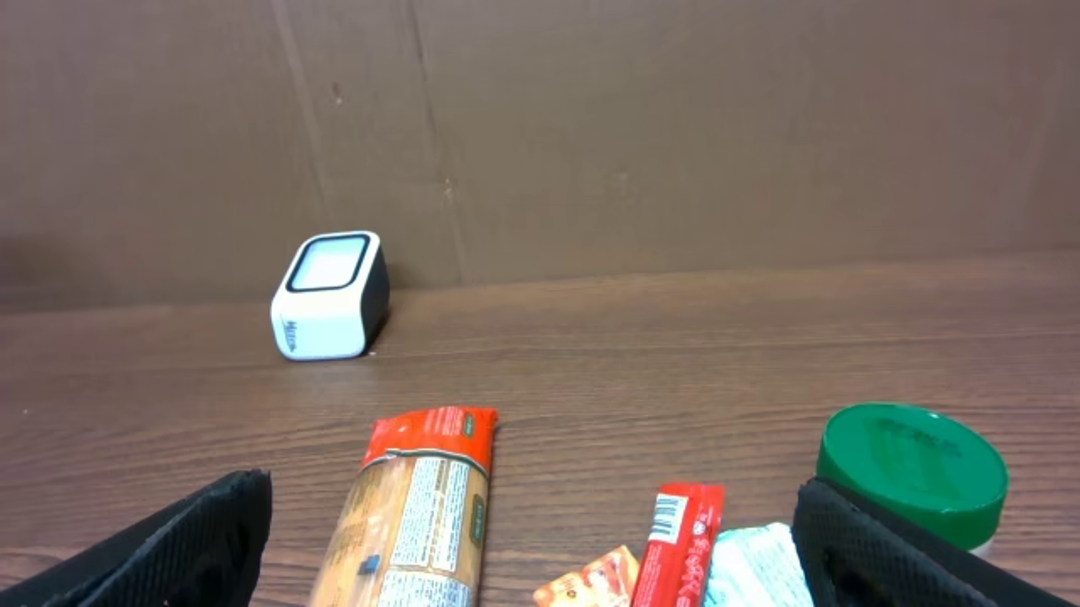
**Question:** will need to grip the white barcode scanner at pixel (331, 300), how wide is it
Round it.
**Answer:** 11 centimetres

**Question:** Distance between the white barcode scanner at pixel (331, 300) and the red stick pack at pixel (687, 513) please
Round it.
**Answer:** 37 centimetres

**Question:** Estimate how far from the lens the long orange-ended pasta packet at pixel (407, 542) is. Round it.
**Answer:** 27 centimetres

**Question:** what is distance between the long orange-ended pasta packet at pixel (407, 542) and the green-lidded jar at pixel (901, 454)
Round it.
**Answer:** 23 centimetres

